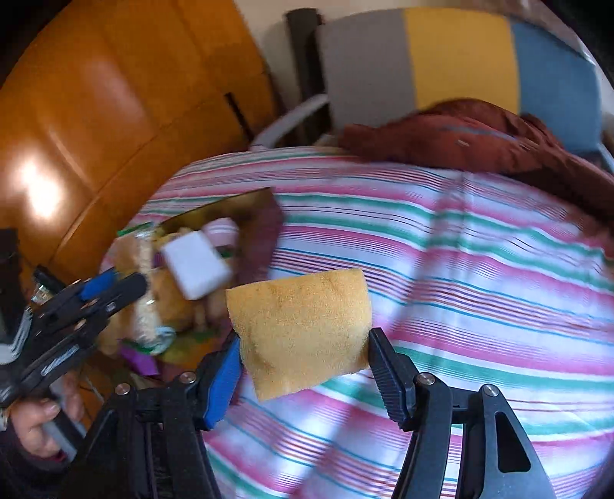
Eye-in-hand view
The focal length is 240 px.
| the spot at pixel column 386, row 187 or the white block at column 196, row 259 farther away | the spot at pixel column 386, row 187 |
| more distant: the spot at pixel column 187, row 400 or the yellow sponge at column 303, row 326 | the yellow sponge at column 303, row 326 |
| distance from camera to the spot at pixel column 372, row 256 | 0.25 m |
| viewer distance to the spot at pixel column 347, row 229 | 0.28 m |
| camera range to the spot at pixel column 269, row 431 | 0.18 m |
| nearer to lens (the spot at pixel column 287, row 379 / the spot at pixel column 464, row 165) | the spot at pixel column 287, row 379 |
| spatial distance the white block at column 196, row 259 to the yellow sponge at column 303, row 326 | 0.20 m |
